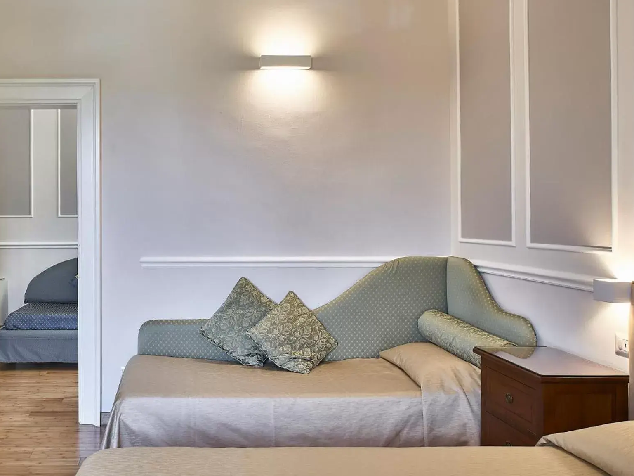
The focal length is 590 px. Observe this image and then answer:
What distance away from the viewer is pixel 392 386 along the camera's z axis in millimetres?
2927

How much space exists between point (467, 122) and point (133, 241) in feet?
7.26

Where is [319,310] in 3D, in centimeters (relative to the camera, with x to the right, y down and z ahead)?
(1, 45, 372)

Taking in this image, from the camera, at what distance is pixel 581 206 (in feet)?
8.25

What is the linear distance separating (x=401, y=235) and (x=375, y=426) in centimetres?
144

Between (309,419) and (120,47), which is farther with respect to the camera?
(120,47)

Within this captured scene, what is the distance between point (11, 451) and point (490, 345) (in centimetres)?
266

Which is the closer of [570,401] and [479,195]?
[570,401]

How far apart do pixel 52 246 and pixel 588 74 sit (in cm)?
563

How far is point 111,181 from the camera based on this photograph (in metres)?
3.71

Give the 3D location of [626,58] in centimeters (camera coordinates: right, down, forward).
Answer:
(115, -67, 222)

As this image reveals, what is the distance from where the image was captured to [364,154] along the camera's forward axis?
3.84 m

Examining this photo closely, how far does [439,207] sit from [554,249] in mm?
1219

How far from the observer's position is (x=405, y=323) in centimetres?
369

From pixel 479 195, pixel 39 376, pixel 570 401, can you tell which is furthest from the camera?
pixel 39 376

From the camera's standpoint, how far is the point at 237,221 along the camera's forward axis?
3.78 m

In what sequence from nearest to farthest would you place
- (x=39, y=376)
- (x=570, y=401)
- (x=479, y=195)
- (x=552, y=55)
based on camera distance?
(x=570, y=401) → (x=552, y=55) → (x=479, y=195) → (x=39, y=376)

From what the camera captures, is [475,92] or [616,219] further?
[475,92]

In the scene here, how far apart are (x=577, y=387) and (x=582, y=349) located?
41 cm

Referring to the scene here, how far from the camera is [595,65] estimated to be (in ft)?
7.89

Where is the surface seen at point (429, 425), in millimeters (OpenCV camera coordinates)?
(514, 862, 2758)

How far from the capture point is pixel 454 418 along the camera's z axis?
9.04ft

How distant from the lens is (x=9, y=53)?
366cm
